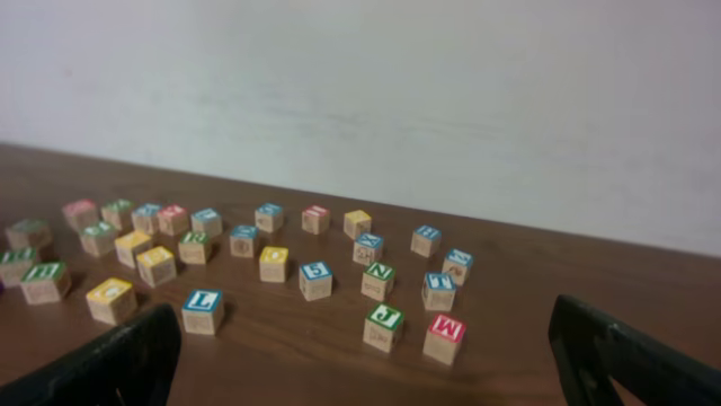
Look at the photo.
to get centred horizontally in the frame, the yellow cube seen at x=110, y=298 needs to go right.
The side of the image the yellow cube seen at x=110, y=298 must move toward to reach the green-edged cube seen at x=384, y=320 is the right.
